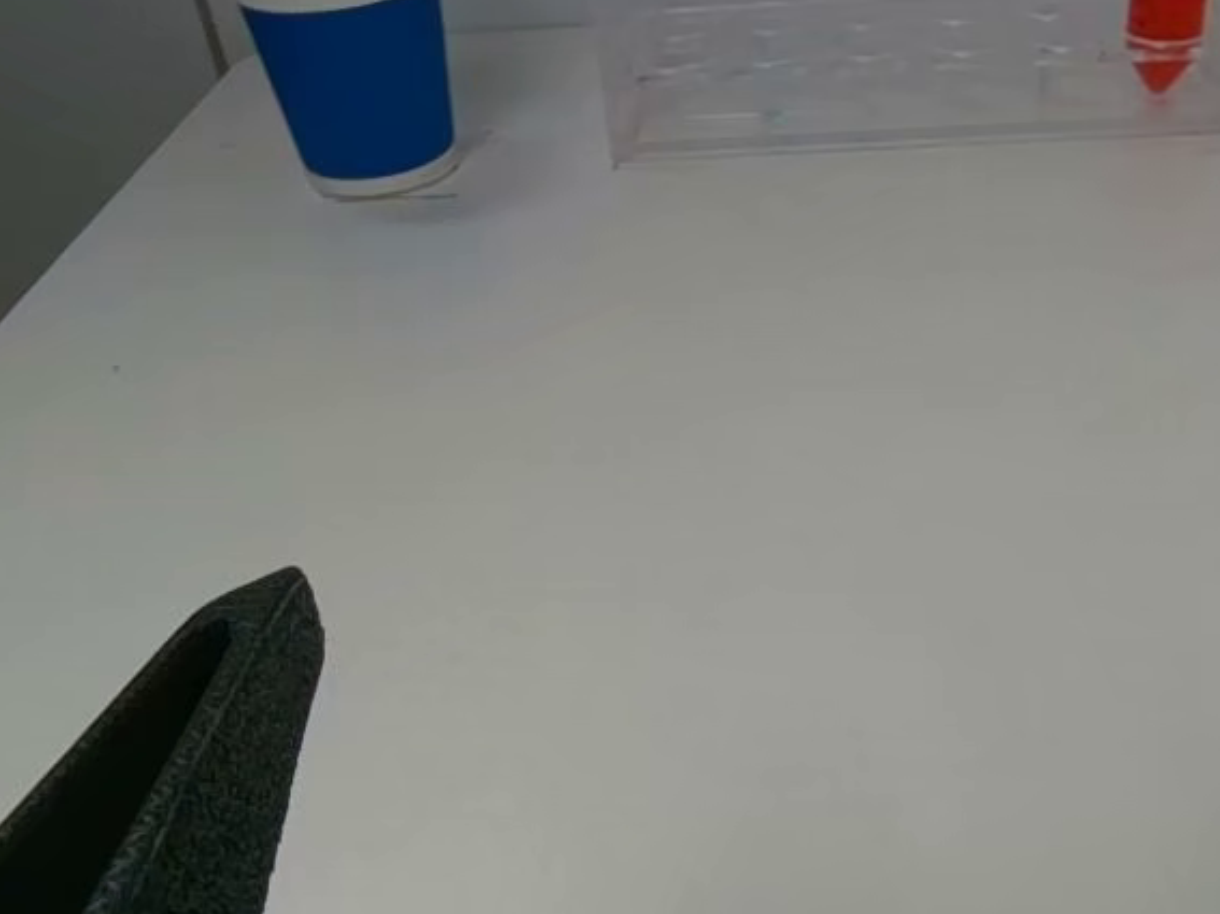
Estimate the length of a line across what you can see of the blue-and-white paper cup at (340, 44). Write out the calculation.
True size ~ 6.6 cm
Endpoints: (259, 52), (443, 35)
Apparent size = sqrt((443 - 259)**2 + (52 - 35)**2) = 185 px
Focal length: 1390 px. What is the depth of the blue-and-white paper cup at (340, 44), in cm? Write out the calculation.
Depth = focal length * true size / apparent size = 1390 * 6.6 / 185 = 49.6 cm
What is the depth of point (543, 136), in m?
0.573
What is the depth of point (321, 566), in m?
0.368
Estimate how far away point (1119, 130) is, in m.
0.537
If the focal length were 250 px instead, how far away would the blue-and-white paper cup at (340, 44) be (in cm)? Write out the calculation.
Depth = focal length * true size / apparent size = 250 * 6.6 / 185 = 8.9 cm
